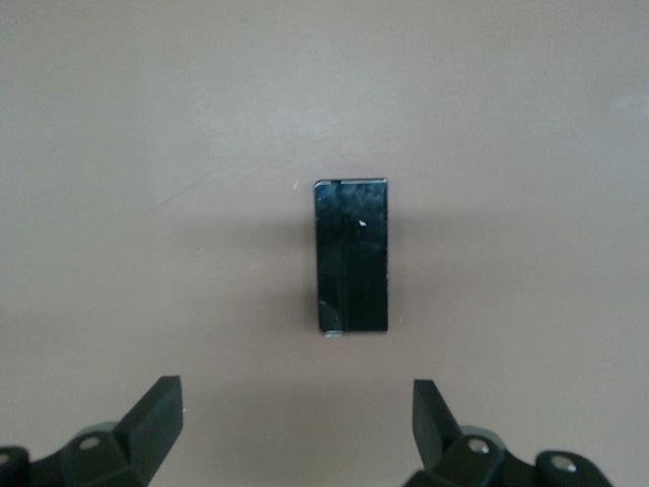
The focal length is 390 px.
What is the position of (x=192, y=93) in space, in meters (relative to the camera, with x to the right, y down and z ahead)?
(-0.127, -0.142, 0.366)

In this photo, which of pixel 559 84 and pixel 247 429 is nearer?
pixel 559 84

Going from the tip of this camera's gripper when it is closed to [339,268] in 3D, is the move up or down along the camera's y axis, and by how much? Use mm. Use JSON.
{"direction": "up", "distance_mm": 37}

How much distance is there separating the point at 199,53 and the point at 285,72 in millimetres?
81

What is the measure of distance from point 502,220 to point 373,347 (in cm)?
18.5

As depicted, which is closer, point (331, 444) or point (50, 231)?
point (50, 231)

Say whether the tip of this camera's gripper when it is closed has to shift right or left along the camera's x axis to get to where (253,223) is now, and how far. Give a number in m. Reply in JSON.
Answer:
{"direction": "left", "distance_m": 0.062}

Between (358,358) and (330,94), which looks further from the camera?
(358,358)

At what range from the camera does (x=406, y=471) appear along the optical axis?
43.7 centimetres

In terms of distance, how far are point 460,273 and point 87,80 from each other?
40.6 centimetres

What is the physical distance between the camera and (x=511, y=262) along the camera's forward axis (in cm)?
40.0

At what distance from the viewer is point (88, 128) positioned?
370mm

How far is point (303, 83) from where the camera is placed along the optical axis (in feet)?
1.203

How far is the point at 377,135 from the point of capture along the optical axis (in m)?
0.376

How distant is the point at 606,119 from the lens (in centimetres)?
37.7

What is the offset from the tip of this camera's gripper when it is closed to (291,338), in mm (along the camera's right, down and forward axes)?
(-26, 38, 246)

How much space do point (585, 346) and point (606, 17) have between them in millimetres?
325

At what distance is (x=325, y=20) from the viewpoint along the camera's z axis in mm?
357

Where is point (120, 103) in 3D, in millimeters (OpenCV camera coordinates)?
(-195, -133, 367)

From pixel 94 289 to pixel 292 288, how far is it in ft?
0.661

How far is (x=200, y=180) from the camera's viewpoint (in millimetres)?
380

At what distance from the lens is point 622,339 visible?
0.416 meters

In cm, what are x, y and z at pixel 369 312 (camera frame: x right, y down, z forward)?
(4.3, 6.9, 39.8)

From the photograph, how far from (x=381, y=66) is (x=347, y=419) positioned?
1.192 feet

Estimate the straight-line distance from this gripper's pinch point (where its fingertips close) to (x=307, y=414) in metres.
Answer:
0.289
